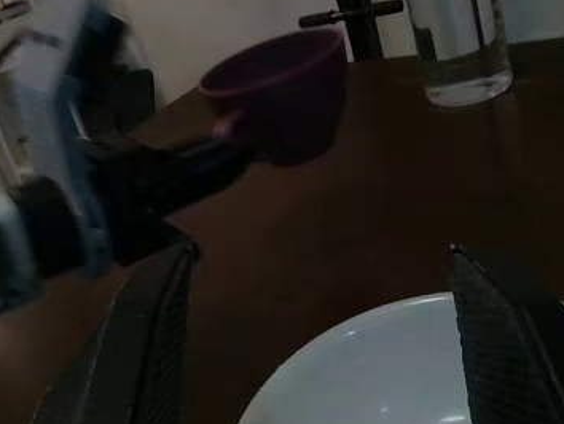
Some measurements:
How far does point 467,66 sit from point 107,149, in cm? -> 31.7 centimetres
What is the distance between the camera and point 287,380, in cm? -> 25.1 centimetres
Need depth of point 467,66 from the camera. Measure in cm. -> 51.3 centimetres
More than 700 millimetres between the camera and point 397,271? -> no
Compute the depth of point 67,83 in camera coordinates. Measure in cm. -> 27.1 centimetres
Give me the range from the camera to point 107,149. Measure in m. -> 0.314 metres
